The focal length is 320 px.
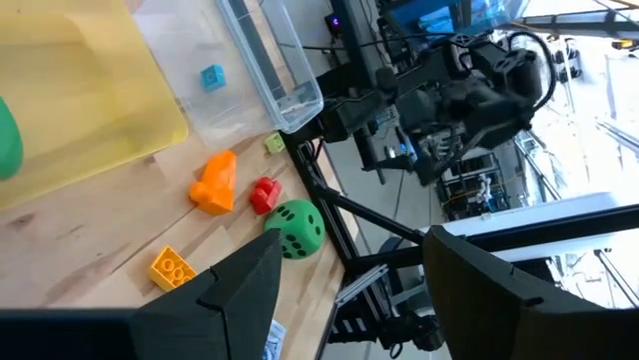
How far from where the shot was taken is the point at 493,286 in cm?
6.6

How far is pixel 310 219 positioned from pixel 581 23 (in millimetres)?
4192

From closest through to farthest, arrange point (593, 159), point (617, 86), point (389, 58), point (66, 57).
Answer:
point (66, 57)
point (389, 58)
point (617, 86)
point (593, 159)

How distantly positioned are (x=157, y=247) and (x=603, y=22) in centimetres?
428.6

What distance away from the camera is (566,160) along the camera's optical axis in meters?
4.543

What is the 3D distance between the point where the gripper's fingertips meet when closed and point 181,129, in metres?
0.325

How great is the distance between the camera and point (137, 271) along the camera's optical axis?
34.9 cm

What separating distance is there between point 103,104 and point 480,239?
2.264ft

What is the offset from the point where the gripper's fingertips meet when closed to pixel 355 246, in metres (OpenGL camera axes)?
(0.078, -0.146, -0.735)

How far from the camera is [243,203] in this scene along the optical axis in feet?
1.758

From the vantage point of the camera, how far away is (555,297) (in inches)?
2.39

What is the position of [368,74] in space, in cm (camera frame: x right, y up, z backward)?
(14.9, 34.4, -102.8)

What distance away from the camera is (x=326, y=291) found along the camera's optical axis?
0.701 m

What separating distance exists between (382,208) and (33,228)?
3.594 m

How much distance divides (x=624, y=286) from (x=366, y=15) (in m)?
4.717

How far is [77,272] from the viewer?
0.299m

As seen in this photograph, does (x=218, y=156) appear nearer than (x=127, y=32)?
No

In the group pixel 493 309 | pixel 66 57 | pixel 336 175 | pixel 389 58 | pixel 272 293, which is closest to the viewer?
pixel 493 309

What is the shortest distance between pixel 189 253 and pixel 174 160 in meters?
0.125

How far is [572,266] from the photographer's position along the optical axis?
13.981 feet

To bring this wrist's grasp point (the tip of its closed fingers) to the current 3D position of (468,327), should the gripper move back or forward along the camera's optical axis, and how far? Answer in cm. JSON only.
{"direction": "back", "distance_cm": 3.4}

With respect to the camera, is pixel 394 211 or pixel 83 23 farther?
pixel 394 211

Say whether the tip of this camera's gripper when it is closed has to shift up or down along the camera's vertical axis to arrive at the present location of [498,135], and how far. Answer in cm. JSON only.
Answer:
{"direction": "up", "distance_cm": 7.8}

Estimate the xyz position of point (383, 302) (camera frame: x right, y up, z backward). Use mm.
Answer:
(171, -330, -894)

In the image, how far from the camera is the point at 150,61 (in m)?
0.355

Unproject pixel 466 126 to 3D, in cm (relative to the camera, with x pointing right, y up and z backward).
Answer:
(18.5, 7.2, -41.2)

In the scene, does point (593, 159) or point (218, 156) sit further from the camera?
point (593, 159)
